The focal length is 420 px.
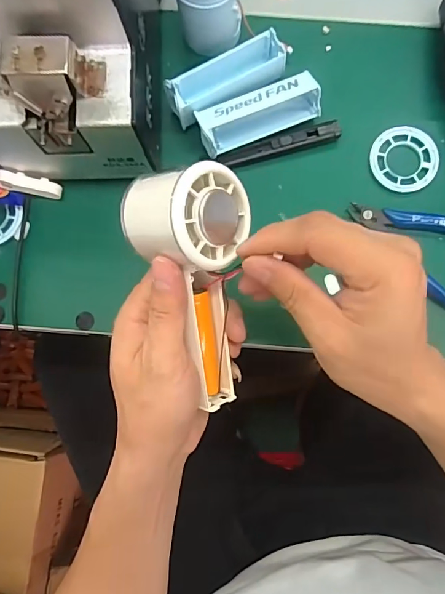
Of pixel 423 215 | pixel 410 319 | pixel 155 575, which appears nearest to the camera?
pixel 410 319

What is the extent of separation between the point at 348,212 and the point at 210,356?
0.583 ft

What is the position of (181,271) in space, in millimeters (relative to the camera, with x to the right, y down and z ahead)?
(-24, -14, 255)

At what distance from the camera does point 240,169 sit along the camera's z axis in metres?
0.377

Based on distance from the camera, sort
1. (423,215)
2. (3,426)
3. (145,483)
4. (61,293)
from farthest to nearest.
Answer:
1. (3,426)
2. (61,293)
3. (423,215)
4. (145,483)

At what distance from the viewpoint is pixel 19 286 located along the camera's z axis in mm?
372

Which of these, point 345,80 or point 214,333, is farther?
point 345,80

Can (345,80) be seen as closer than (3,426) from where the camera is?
Yes

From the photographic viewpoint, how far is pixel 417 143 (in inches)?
14.58

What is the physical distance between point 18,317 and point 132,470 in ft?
0.587

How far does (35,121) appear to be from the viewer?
1.046ft

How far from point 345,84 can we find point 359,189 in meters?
0.101

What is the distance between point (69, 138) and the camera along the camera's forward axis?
327mm

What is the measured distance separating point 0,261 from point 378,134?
1.130 ft

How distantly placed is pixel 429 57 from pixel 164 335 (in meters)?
0.348

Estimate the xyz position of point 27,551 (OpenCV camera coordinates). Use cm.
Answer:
(-32.5, 42.5, 67.4)

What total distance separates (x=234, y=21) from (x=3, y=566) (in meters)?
0.828

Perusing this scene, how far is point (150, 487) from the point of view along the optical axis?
0.890 feet

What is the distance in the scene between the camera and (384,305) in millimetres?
207

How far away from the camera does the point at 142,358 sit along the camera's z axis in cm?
25.6

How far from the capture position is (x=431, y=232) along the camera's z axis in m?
0.354

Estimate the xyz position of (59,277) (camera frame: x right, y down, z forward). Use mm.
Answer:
(-145, -15, 391)
